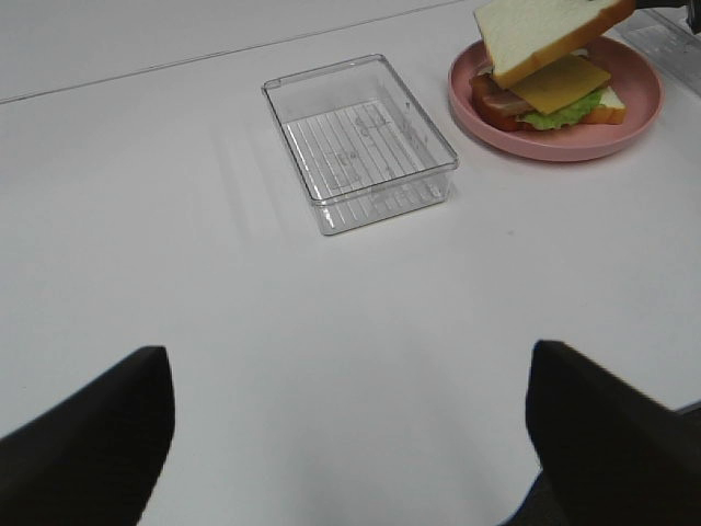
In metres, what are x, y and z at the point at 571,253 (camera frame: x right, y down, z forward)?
(0.183, 0.012, 0.448)

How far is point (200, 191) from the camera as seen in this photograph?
0.523 metres

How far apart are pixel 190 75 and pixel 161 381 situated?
1.999 feet

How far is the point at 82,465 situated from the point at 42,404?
361mm

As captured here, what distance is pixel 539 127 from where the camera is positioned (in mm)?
524

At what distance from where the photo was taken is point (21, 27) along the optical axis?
2.499 ft

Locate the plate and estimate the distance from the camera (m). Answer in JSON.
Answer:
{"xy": [571, 148], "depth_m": 0.496}

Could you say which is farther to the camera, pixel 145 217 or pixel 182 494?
pixel 145 217

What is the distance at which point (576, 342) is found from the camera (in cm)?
39.5

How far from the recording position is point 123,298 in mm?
444

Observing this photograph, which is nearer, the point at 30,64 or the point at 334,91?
the point at 334,91

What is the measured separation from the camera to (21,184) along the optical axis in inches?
21.42

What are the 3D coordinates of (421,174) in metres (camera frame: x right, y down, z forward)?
(0.061, -0.054, 0.455)

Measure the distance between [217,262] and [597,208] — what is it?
0.335 m

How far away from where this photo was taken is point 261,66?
0.662 meters

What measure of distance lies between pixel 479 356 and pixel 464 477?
0.085 meters

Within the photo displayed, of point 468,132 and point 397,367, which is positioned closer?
point 397,367

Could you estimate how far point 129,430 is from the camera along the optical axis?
9.8 centimetres
